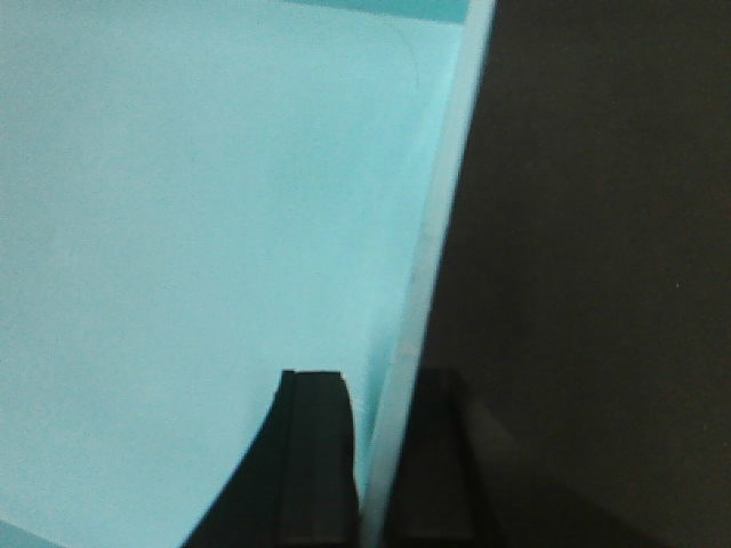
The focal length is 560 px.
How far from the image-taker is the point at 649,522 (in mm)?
396

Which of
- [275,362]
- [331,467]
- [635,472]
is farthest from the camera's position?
[635,472]

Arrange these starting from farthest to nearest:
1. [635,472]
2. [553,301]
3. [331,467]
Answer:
[553,301] > [635,472] > [331,467]

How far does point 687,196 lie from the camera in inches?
20.13

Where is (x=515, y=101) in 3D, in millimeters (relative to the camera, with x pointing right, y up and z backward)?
(155, 160, -574)

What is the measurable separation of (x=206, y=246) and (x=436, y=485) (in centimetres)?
15.4

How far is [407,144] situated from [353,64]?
3.7 cm

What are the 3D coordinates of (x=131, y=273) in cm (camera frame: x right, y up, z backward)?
(-8.9, -0.6, -21.8)

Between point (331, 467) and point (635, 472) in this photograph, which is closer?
point (331, 467)

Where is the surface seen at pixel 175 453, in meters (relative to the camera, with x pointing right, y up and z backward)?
(-0.069, -0.072, -0.209)

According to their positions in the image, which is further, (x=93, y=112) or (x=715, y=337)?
(x=715, y=337)

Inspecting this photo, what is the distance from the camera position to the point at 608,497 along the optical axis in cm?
40.9

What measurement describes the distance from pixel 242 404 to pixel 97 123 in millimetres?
128

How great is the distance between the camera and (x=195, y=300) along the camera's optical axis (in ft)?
0.696

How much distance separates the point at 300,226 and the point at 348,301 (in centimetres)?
3.4

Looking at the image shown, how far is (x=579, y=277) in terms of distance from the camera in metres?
0.481

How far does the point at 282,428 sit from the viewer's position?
0.094 m

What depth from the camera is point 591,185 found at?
527mm

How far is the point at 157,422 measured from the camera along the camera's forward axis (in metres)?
0.211

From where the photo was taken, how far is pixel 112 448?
0.215 meters

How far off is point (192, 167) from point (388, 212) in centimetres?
7.8

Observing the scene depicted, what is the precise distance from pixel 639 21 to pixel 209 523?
0.653 meters

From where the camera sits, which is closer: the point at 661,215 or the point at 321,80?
the point at 321,80
